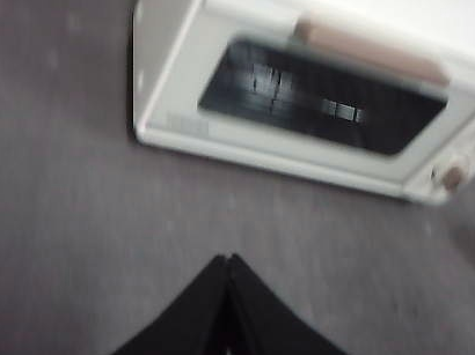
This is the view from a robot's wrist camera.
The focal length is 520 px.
(1) Project the fingertip-to-beige handle at (x=404, y=64) vector onto the approach axis: how long is it? [cm]
Solution: 32
(2) Sideways distance, fingertips to the beige handle at (x=404, y=64)? [cm] Count left as positive.
Solution: -14
